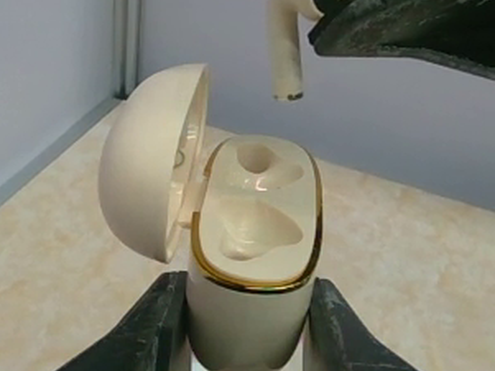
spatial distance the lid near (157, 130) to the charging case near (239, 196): 2 centimetres
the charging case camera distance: 13 centimetres
